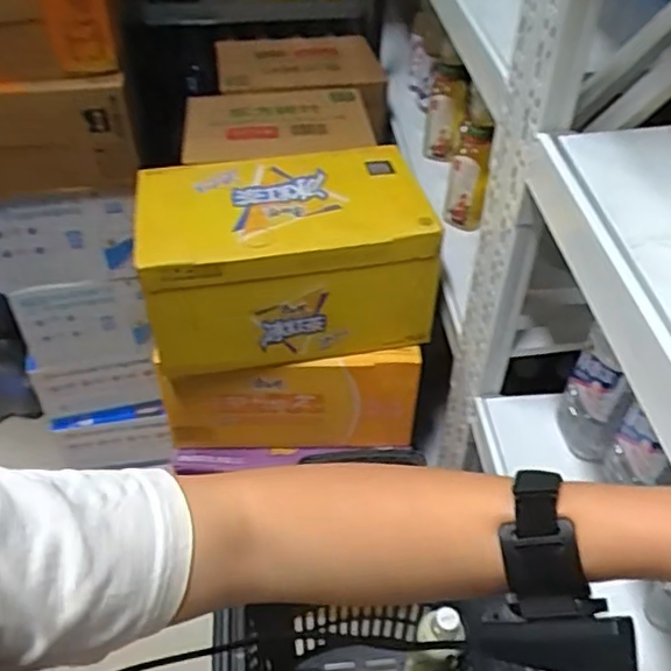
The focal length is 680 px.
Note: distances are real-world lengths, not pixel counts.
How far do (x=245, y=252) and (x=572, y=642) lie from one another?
2.111ft

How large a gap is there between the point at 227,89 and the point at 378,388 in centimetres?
62.4

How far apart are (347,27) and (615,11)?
0.65m

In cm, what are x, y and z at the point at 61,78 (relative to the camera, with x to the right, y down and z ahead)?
(-47.4, -44.4, 117.7)

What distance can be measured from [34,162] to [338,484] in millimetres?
1090

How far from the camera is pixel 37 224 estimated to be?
1.31 meters

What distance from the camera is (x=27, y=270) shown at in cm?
138.5

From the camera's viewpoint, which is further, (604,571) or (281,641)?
(281,641)

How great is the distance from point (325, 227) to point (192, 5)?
0.77 m

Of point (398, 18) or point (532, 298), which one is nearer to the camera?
point (532, 298)

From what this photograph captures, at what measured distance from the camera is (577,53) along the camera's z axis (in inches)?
22.00

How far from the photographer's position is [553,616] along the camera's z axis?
0.33m

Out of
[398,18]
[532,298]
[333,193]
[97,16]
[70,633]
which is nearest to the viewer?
[70,633]

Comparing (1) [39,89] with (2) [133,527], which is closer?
(2) [133,527]

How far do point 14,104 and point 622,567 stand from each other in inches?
46.31

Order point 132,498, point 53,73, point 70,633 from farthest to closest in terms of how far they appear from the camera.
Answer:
1. point 53,73
2. point 132,498
3. point 70,633

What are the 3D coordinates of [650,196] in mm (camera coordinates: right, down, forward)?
(247, -109, 534)

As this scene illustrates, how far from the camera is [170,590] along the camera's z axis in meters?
0.32

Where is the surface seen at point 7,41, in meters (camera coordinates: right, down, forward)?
(-0.550, -0.493, 1.142)

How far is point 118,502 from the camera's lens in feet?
1.06

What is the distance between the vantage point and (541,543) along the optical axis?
316mm

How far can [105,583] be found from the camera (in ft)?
0.98

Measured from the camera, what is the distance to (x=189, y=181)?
994mm
